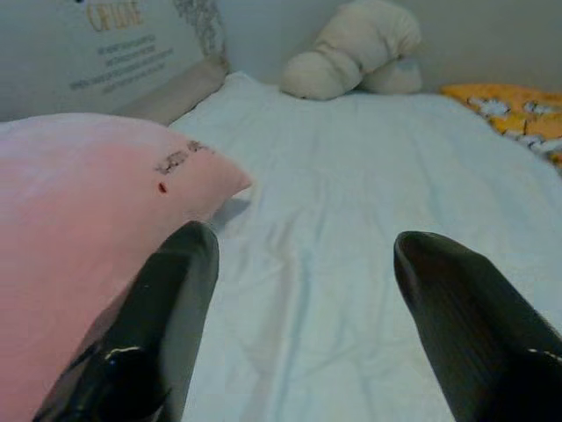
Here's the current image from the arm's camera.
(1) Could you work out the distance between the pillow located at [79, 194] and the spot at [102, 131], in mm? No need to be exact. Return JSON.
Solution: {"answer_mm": 114}
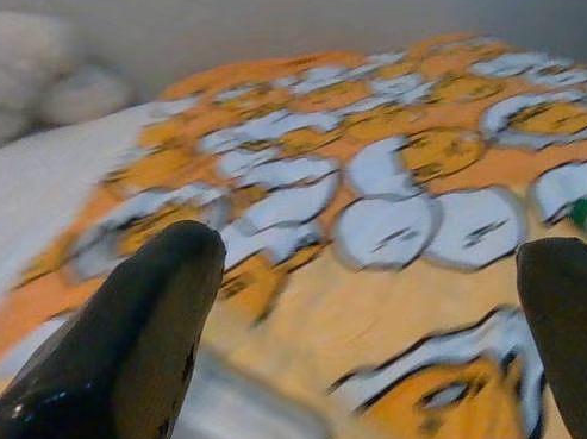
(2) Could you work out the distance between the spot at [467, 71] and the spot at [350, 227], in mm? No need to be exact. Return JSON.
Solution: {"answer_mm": 519}
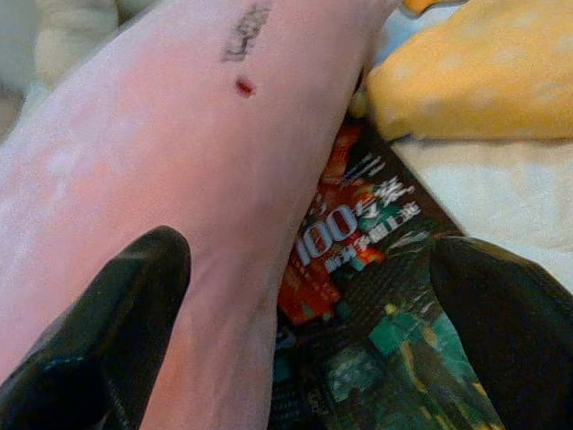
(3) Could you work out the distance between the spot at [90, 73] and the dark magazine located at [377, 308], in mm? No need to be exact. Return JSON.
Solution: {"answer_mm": 195}
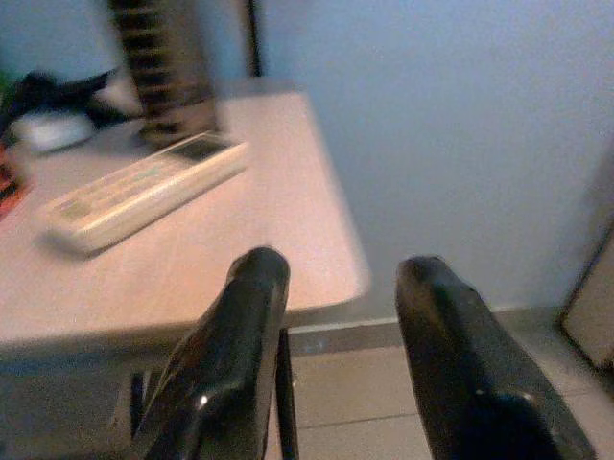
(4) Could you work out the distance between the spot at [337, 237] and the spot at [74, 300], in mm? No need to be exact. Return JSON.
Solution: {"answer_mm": 146}
